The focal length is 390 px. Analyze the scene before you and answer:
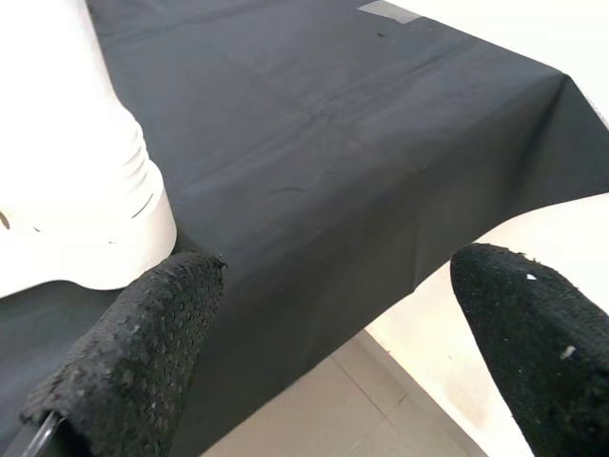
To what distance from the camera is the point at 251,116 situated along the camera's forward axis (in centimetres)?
34.1

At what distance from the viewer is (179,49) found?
421mm

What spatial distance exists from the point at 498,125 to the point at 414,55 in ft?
0.404

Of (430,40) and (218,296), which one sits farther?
(430,40)

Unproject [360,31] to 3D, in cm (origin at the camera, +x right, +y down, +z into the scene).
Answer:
(6.0, -22.6, 44.4)

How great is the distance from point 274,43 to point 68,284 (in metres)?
0.332

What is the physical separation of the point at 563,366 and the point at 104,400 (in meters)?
0.071

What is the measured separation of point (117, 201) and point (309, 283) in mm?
131

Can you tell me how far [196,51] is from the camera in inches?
16.53

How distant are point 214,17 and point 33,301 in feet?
1.309

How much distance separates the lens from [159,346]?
6.7cm

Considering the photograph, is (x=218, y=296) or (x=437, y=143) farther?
(x=437, y=143)

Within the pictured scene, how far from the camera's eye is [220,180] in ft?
0.939

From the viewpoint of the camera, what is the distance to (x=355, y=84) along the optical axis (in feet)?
1.230

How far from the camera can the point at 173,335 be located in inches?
2.81

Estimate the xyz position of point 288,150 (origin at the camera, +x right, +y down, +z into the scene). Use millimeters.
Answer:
(-15, -62, 310)

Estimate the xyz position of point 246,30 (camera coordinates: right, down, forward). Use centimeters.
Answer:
(-7.1, -23.1, 45.2)

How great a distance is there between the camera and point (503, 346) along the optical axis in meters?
0.078

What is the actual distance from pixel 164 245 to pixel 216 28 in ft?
1.120

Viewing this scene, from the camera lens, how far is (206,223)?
25.7 centimetres

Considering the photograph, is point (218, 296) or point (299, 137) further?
point (299, 137)

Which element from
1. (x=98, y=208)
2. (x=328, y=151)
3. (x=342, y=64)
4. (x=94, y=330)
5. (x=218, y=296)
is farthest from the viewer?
(x=342, y=64)

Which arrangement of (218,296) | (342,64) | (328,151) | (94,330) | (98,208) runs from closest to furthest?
(94,330) < (218,296) < (98,208) < (328,151) < (342,64)
